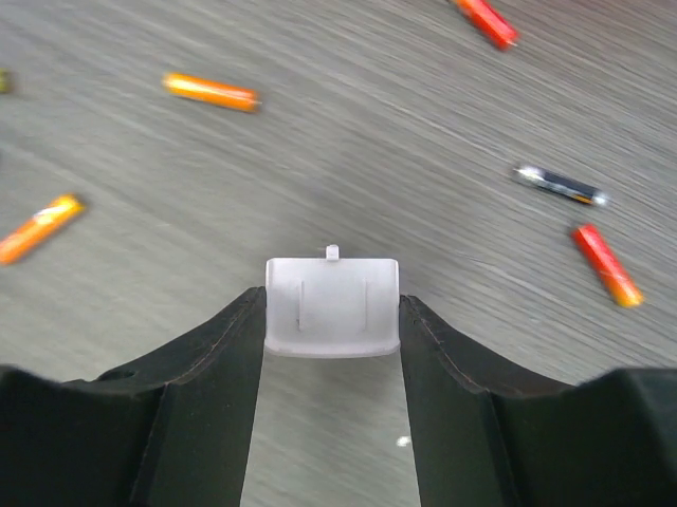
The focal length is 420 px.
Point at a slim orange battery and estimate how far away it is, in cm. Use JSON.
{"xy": [617, 280], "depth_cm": 18.8}
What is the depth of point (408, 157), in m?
0.201
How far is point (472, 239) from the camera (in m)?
0.198
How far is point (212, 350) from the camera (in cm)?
9.1
